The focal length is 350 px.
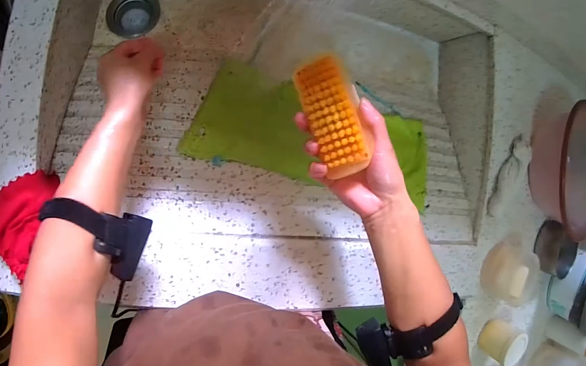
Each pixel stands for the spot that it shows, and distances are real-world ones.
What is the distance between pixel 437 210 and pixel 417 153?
4.69 inches

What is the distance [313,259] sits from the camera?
1.667ft

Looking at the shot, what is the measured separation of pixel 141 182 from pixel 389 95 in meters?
0.54

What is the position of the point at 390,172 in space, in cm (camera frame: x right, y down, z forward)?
(9.8, -1.2, 34.0)

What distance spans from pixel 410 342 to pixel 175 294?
1.045 ft

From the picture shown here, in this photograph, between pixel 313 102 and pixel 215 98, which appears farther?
pixel 215 98

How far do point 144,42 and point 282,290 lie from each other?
0.39 meters

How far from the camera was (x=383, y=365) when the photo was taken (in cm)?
35.9

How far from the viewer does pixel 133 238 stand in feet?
1.06

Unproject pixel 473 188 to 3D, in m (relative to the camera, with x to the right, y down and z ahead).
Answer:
(0.384, 0.005, 0.660)

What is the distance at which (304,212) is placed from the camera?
1.759ft

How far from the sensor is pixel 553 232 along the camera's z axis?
64.8 cm

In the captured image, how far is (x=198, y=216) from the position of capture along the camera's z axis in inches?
18.86

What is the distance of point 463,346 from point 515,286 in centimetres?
36.4

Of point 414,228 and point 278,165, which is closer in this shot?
point 414,228

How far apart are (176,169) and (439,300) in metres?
0.40

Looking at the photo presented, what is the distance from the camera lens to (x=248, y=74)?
24.39 inches

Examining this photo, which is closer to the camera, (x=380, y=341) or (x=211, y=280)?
(x=380, y=341)

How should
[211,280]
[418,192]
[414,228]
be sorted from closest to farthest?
[414,228], [211,280], [418,192]

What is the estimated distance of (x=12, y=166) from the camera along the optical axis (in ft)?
1.16

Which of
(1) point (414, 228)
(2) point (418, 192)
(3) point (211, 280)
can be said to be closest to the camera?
(1) point (414, 228)

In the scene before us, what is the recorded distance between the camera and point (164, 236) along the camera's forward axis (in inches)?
17.46

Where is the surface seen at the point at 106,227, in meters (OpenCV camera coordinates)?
(-0.165, 0.038, 0.272)
